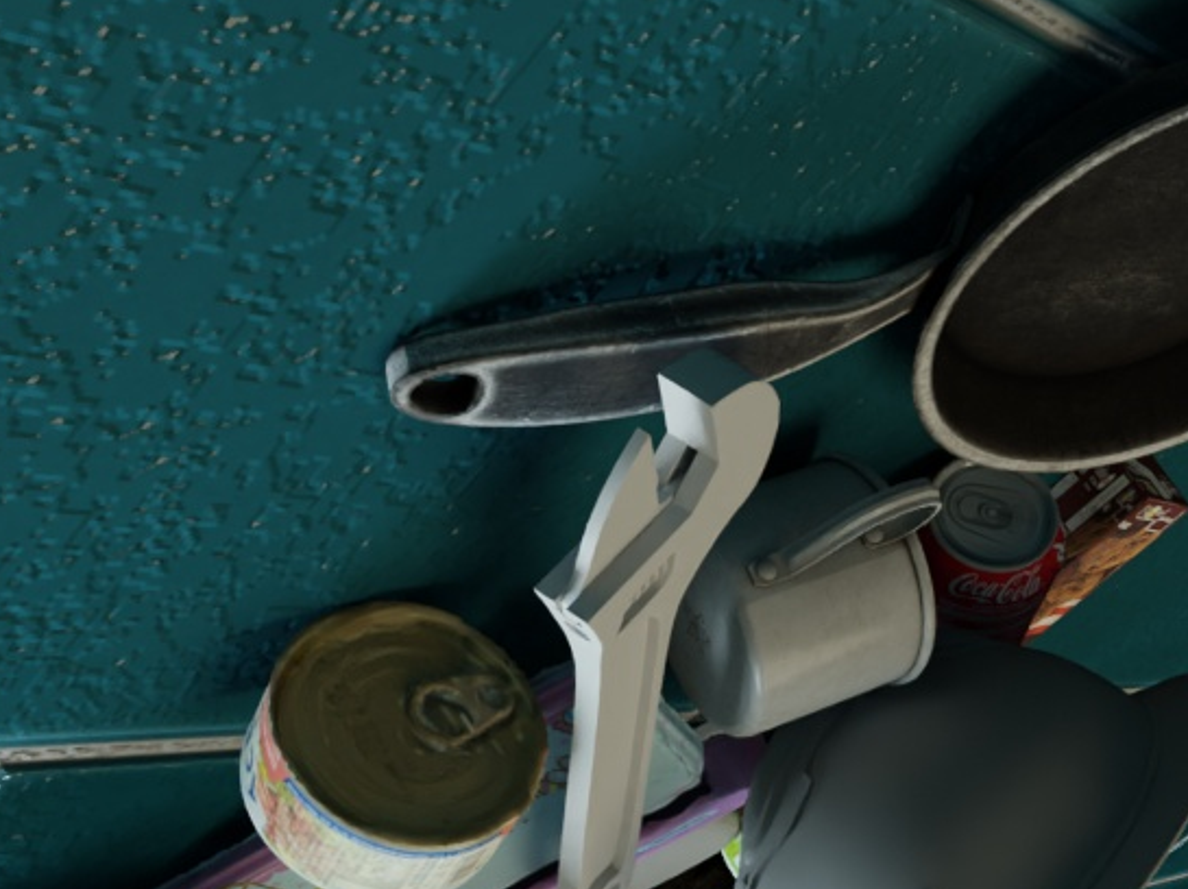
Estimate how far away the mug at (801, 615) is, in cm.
66.7
